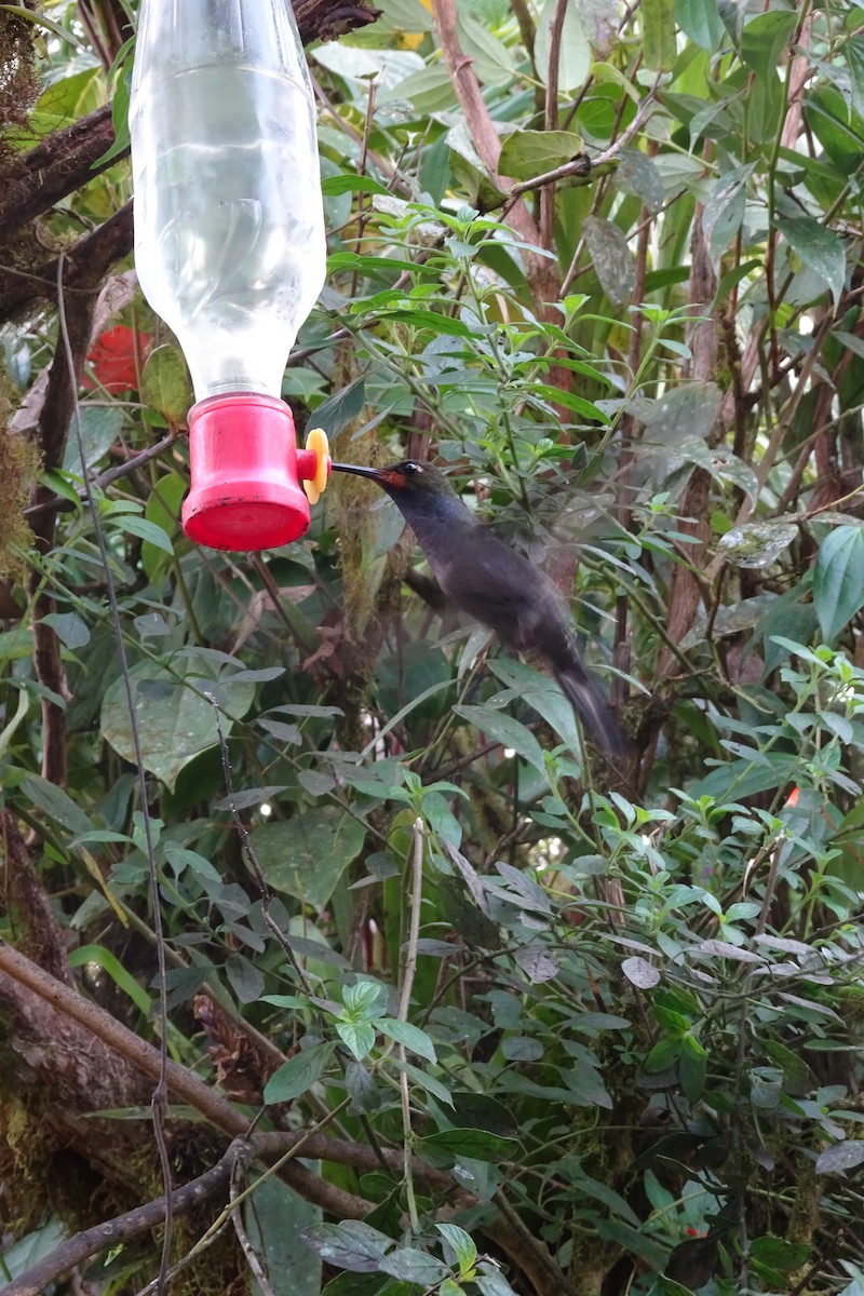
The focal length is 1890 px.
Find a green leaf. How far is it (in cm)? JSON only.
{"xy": [173, 712], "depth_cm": 71.8}
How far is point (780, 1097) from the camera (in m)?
0.626
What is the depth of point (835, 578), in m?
0.717
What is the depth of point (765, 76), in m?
0.728
